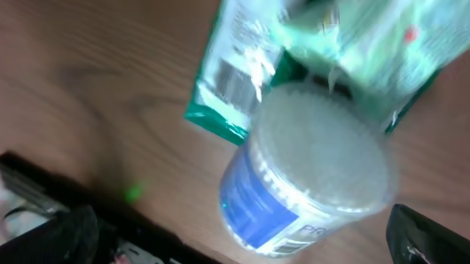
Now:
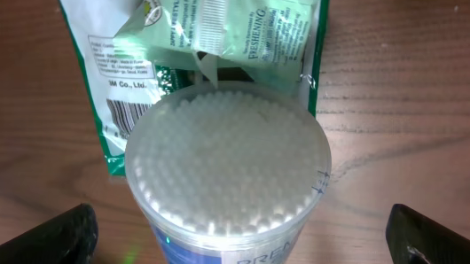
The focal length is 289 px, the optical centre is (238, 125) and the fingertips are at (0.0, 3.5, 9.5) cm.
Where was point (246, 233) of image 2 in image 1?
[325, 207]
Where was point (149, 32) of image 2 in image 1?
[312, 35]
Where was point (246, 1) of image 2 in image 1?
[393, 45]
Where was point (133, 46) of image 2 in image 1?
[287, 36]
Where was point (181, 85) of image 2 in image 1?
[293, 77]
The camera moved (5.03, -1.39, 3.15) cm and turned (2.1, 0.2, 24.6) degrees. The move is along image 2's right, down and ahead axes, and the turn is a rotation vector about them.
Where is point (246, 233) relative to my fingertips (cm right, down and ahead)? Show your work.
Match in image 1: (325, 207)
Lens distortion: small
Without the rotation = (325, 207) rotated by (-2.1, -0.2, -24.6) degrees = (353, 174)
Disparity in x = 353 - 246 = 107 px
Pixels from centre = 353 - 238 = 115 px
Depth = (focal length * move right - pixels from centre * move ahead) / disparity = (289 * 5.03 - 115 * 3.15) / 107 = (1453.67 - 362.25) / 107 = 1091.42 / 107 = 10.2 cm
Right of the camera = (x - centre x) * depth / focal length = (246 - 238) * 10.2 / 289 = 0.3 cm
Down from the camera = (y - centre y) * depth / focal length = (233 - 125) * 10.2 / 289 = 3.8 cm
From the fingertips = (right, down, depth) - fingertips = (0.3, 3.8, 10.2) - (0.0, 3.5, 9.5) = (0.3, 0.3, 0.7) cm
Is that point where the fingertips would close? maybe
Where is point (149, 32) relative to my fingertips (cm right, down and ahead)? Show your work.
Match in image 1: (312, 35)
Lens distortion: small
Without the rotation = (312, 35) rotated by (-2.1, -0.2, -24.6) degrees = (269, 24)
Disparity in x = 269 - 149 = 120 px
Pixels from centre = 269 - 238 = 31 px
Depth = (focal length * move right - pixels from centre * move ahead) / disparity = (289 * 5.03 - 31 * 3.15) / 120 = (1453.67 - 97.65) / 120 = 1356.02 / 120 = 11.3 cm
Right of the camera = (x - centre x) * depth / focal length = (149 - 238) * 11.3 / 289 = -3.5 cm
Down from the camera = (y - centre y) * depth / focal length = (32 - 125) * 11.3 / 289 = -3.6 cm
From the fingertips = (right, down, depth) - fingertips = (-3.5, -3.6, 11.3) - (0.0, 3.5, 9.5) = (-3.5, -7.1, 1.8) cm
Is that point where the fingertips would close? no
